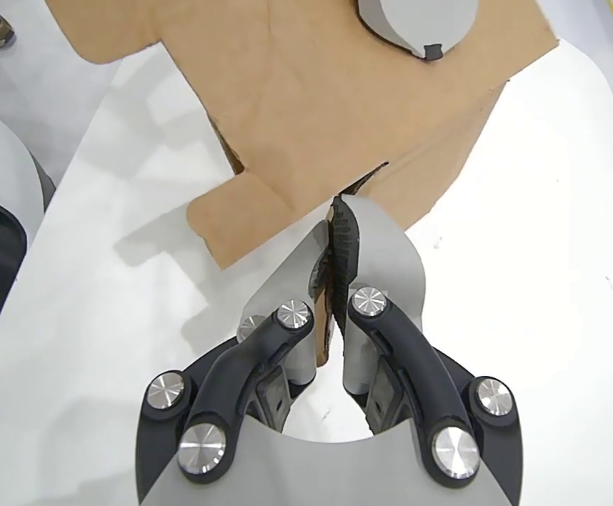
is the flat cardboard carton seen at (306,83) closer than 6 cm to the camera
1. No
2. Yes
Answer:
1
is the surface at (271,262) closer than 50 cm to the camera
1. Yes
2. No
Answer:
1
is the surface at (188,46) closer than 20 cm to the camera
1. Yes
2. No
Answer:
1
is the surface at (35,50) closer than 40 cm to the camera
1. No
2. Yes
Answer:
1
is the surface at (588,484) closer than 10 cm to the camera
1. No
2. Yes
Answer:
1
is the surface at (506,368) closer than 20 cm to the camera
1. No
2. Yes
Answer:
1
